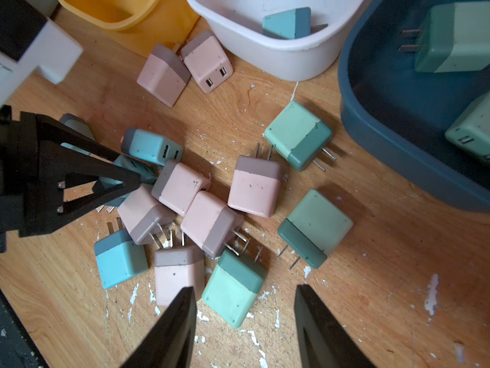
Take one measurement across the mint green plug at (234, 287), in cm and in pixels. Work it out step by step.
Physical size ≈ 4.1 cm
Edge pixels: (211, 275), (255, 299)
Size in the image = √((255 − 211)² + (299 − 275)²) = 50 px
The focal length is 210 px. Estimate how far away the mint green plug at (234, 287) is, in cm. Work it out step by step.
Depth = focal length × physical size ÷ size in the image = 210 × 4.1 ÷ 50 = 17.2 cm
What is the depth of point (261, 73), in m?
0.23
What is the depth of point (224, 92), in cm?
23.4
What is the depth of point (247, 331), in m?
0.19
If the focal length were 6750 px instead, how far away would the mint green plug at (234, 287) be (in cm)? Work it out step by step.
Depth = focal length × physical size ÷ size in the image = 6750 × 4.1 ÷ 50 = 553.5 cm
